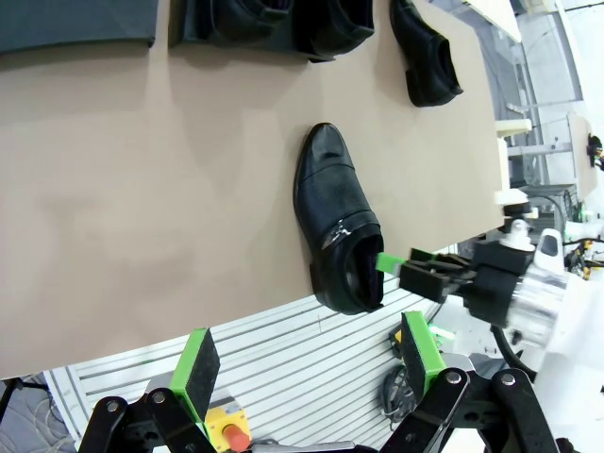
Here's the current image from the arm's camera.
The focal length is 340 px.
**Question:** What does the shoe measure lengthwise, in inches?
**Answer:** 10.5 inches

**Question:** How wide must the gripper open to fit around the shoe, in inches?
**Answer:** 4.0 inches

